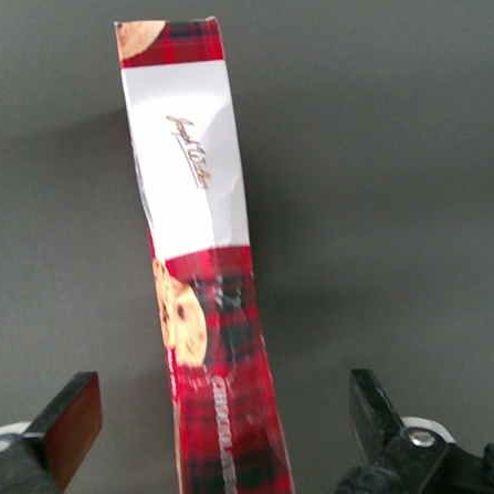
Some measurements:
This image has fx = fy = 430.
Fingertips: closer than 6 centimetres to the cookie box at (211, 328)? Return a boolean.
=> True
